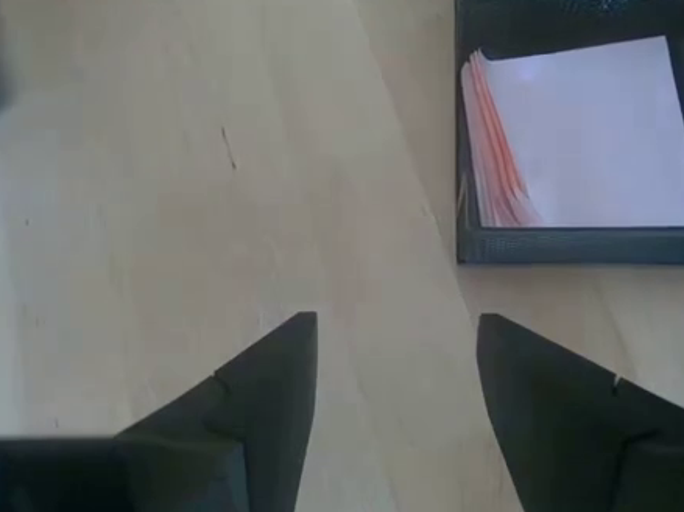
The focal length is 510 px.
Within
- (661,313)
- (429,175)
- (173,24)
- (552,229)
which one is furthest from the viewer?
(173,24)

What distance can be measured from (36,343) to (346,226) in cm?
14.9

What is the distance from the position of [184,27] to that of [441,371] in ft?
0.667

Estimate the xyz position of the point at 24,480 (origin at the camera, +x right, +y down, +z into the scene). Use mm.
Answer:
(-22, 16, 36)

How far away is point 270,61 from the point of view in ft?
0.776

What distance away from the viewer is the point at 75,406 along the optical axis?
21.7 centimetres

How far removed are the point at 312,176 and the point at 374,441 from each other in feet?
0.370

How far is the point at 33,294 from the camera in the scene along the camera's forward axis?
23.4 centimetres

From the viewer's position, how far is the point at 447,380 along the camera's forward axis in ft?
0.626

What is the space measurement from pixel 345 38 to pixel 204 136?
79mm

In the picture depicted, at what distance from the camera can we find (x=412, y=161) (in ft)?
0.703

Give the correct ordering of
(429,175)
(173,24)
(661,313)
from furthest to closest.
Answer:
1. (173,24)
2. (429,175)
3. (661,313)

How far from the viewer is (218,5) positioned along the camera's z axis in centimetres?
24.8

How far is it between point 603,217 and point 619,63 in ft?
0.219

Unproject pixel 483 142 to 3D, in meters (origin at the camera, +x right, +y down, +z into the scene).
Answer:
(0.055, -0.044, 0.195)

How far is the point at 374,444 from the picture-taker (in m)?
0.191

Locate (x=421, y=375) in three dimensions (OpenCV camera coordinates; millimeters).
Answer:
(31, 46, 193)

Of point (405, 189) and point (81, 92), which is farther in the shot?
point (81, 92)

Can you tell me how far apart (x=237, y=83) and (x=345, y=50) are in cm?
5.3

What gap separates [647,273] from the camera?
0.184 metres

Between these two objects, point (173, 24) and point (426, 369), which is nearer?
point (426, 369)

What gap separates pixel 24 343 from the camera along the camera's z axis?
229mm

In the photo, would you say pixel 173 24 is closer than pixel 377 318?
No
